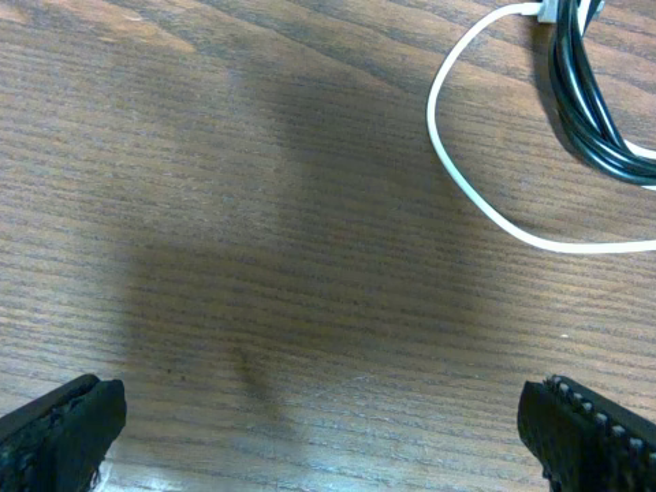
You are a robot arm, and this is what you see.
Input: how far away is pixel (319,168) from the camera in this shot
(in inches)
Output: ~6.3 inches
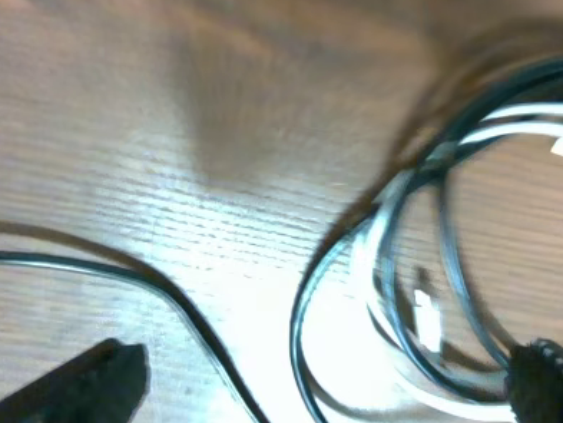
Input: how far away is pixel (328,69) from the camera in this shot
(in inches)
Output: ~5.9 inches
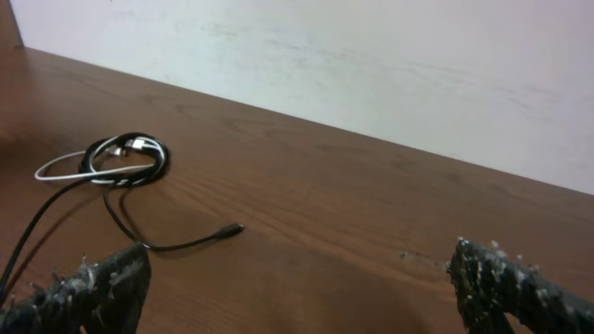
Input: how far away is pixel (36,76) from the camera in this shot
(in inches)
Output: ~26.0 inches
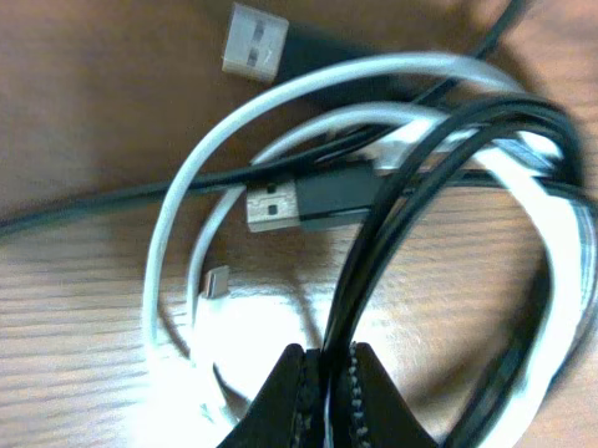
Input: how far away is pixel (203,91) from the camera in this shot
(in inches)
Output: ~3.9 inches
